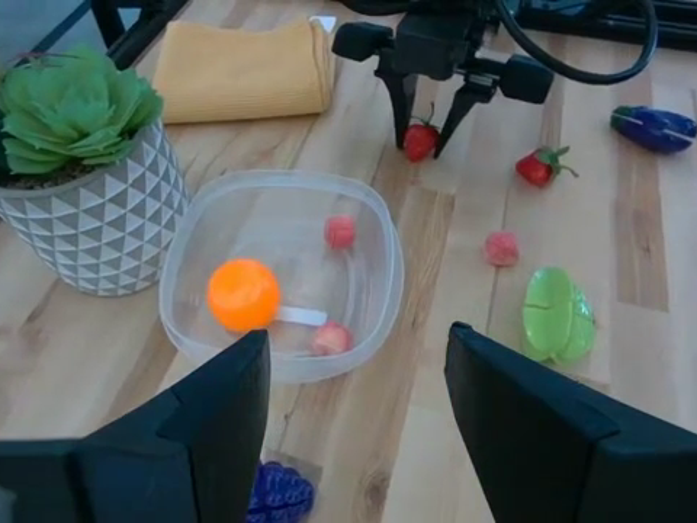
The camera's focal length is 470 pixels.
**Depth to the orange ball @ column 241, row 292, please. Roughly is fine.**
approximately 325 mm

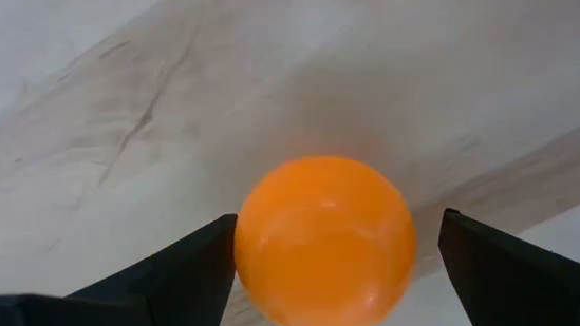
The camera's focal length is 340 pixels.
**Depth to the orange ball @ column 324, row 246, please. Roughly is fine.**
approximately 87 mm

